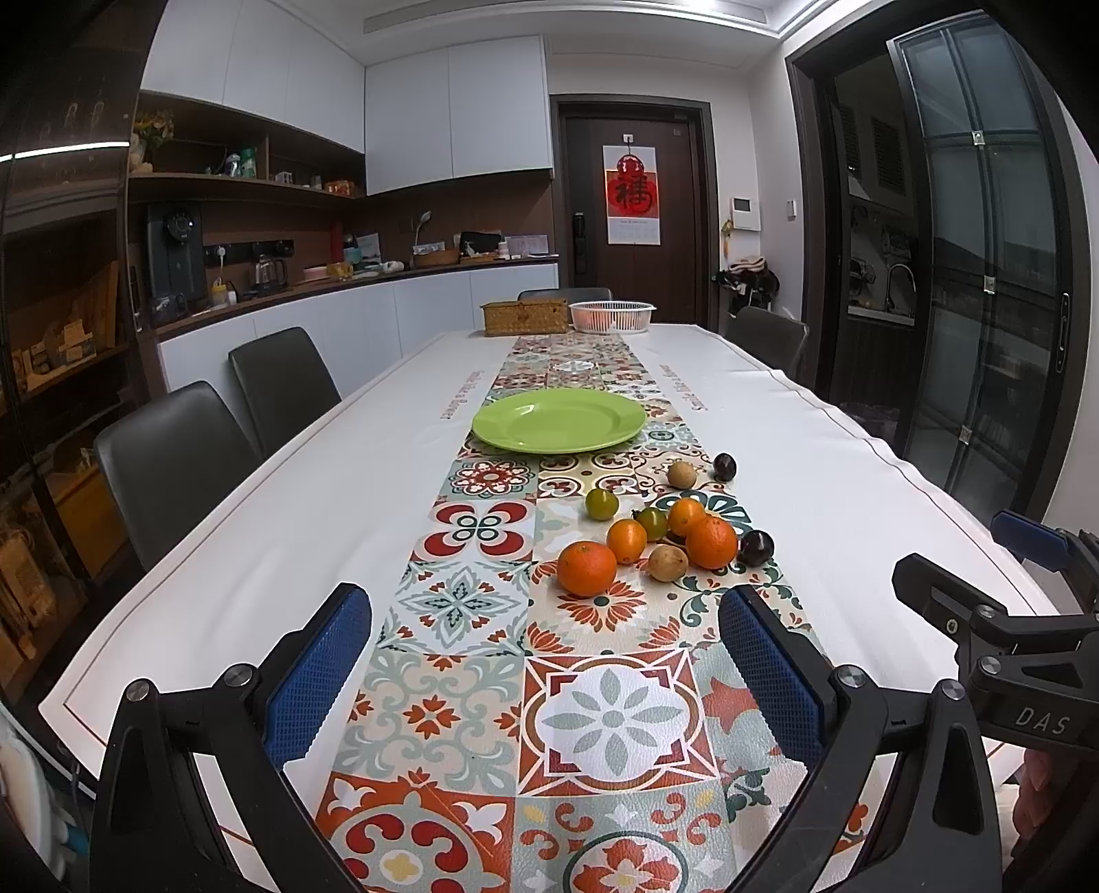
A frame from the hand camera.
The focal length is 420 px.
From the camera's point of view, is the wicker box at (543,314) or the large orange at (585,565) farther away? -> wicker box
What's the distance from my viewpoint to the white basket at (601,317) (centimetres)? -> 118.9
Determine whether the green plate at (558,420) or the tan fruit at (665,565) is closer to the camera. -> tan fruit
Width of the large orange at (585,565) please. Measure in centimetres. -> 4.0
